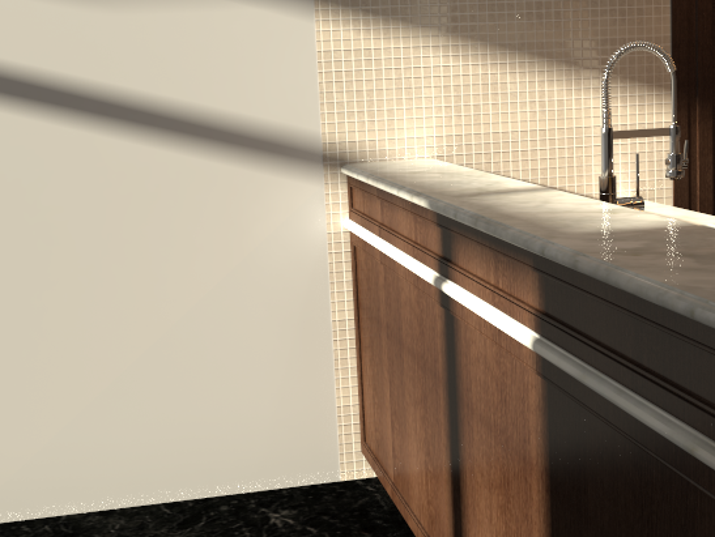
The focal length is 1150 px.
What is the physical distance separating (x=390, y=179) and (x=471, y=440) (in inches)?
34.6

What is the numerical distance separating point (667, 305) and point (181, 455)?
8.56ft

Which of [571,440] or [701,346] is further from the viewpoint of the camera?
[571,440]

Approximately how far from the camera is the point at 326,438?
397cm

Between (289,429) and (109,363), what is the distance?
64cm

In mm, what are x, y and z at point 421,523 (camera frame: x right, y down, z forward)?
(178, 707, 3217)

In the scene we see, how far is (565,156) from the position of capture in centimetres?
398

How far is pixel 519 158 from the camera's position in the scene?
3.95m

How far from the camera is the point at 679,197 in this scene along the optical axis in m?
4.08

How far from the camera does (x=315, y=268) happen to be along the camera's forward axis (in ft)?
12.7

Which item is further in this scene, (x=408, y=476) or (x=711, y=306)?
(x=408, y=476)

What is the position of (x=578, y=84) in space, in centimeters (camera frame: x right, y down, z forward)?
(76, -63, 394)

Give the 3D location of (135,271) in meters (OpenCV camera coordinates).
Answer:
(-0.72, 0.01, 3.75)

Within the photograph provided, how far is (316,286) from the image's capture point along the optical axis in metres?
3.88

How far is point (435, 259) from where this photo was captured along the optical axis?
2.78 meters

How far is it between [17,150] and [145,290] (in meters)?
0.60

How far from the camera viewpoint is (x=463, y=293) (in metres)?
2.54

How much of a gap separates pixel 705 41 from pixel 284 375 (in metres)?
1.87

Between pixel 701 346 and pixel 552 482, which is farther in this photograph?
pixel 552 482

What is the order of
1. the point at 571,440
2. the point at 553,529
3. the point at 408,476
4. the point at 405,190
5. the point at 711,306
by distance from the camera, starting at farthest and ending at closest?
the point at 408,476
the point at 405,190
the point at 553,529
the point at 571,440
the point at 711,306

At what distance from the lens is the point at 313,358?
392 centimetres

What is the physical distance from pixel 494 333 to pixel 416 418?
861mm

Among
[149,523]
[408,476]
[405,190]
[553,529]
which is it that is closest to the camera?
[553,529]
